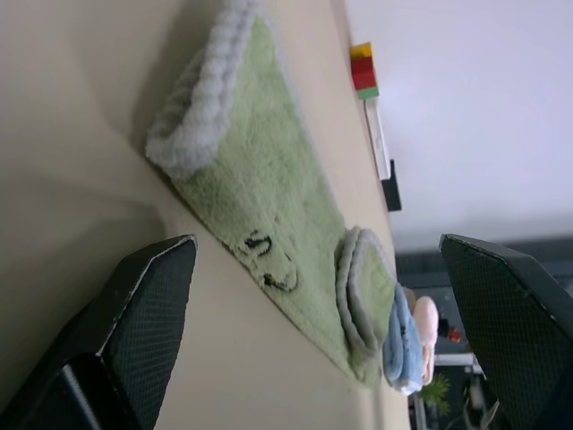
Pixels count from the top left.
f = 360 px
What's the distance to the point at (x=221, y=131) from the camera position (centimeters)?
9.6 cm.
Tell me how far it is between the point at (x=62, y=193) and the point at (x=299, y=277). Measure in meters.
0.115 m.
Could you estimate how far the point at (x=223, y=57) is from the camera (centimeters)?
9.8 cm.
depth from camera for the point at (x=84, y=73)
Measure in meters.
0.079 m.
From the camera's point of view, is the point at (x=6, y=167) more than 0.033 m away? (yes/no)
Yes.
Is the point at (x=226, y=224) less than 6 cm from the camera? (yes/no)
No.
